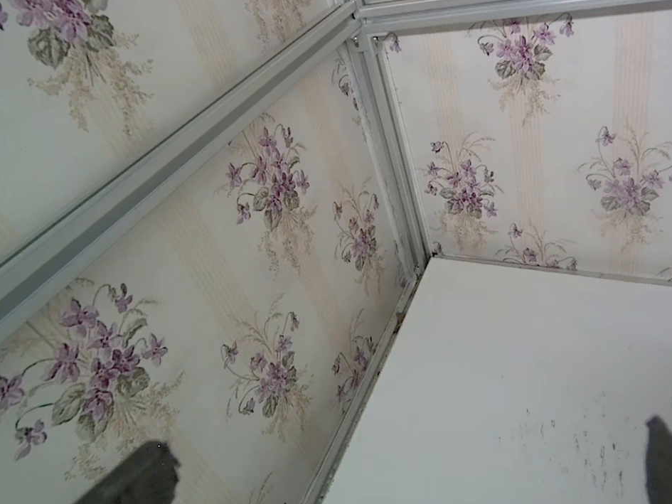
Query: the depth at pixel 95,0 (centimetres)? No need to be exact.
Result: 36
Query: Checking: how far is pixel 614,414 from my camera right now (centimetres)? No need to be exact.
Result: 51
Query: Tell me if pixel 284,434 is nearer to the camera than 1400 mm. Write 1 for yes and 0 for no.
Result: 1
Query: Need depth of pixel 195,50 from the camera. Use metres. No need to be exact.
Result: 0.43
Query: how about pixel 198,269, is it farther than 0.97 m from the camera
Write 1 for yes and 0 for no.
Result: 0
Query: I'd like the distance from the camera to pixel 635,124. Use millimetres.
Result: 520
